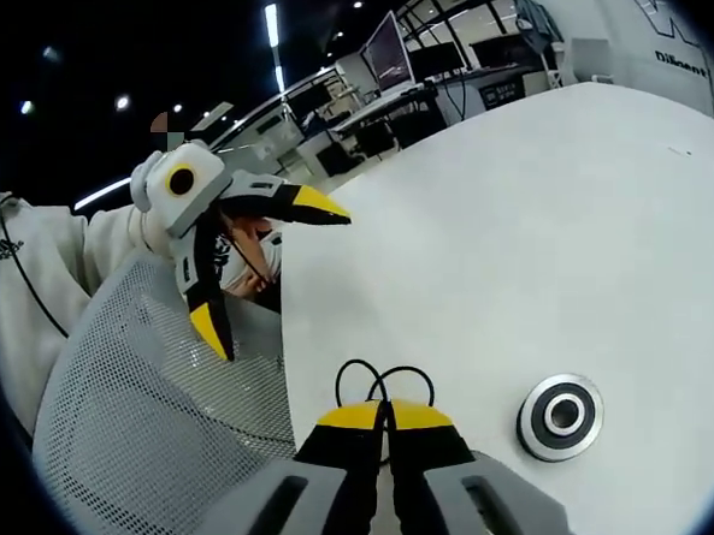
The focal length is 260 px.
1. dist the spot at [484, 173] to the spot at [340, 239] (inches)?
8.2
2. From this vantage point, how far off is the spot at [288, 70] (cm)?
376.3
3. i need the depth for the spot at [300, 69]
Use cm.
392.6
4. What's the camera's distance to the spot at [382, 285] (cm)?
22.4
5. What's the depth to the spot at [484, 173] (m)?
0.277
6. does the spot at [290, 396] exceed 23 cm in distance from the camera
No
